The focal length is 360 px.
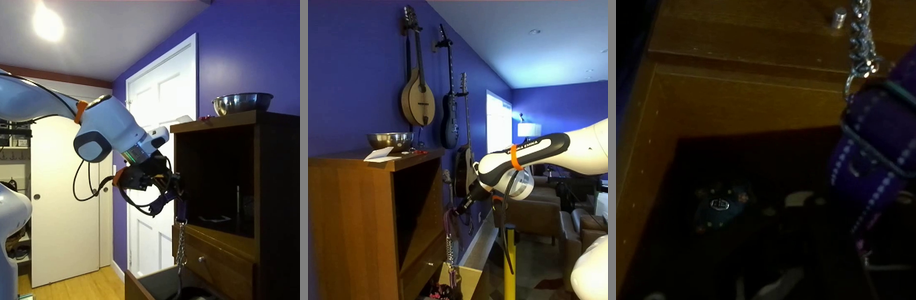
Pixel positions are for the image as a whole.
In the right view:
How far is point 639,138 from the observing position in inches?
12.46

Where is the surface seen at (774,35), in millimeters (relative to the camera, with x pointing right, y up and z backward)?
(8, 111, -348)

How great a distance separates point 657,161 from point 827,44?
214 mm

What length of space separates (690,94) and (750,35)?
8.7 centimetres

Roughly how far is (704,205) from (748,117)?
18.8 centimetres

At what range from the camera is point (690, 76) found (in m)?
0.346

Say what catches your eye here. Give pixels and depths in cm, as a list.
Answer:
- emblem (719, 205): 53.6 cm

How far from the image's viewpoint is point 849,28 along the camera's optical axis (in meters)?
0.358

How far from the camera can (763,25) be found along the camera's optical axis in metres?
0.353

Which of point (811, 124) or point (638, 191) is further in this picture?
point (811, 124)

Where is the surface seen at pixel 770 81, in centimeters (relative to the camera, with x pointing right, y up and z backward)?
(0.4, 6.7, -34.9)

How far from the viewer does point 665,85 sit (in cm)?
36.2

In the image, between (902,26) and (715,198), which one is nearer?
(902,26)

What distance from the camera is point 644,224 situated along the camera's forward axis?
1.187 feet

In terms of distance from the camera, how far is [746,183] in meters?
0.557

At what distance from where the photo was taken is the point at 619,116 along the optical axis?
2.543 feet

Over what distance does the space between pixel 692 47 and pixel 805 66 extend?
108 millimetres

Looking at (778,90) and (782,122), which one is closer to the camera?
(778,90)
